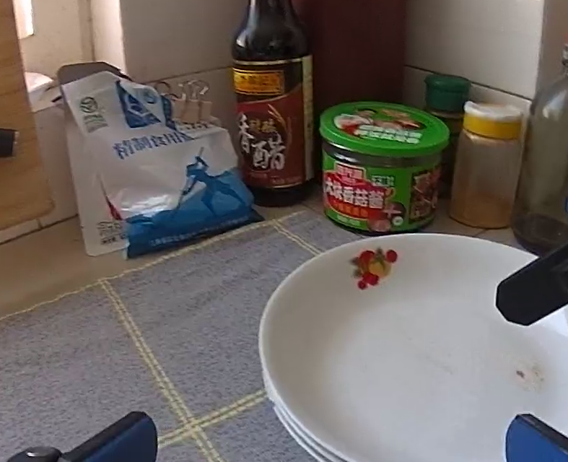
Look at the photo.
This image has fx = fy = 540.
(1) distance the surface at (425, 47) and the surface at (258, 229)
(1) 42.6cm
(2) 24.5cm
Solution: (2) 24.5cm
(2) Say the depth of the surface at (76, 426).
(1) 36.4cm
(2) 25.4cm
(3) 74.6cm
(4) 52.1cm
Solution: (2) 25.4cm
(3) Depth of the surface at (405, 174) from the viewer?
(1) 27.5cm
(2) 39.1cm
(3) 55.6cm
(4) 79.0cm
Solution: (2) 39.1cm
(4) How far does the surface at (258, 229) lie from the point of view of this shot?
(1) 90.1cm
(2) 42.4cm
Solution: (2) 42.4cm
